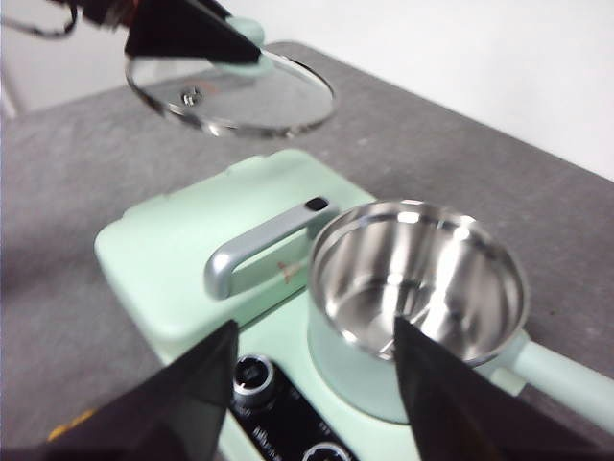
Operator: If a horizontal line swept up the image from its bottom edge, which would it touch first, the steamer at (414, 289) or the lid at (230, 93)?
Robot: The steamer.
Operator: Is this statement false or true: the lid at (230, 93) is not to the left of the steamer at (414, 289)?
Robot: False.
Operator: If I want to set a napkin beside the lid at (230, 93) on the side facing the steamer at (414, 289), which side of the lid at (230, 93) is that in the image, right or left?
Robot: Right.
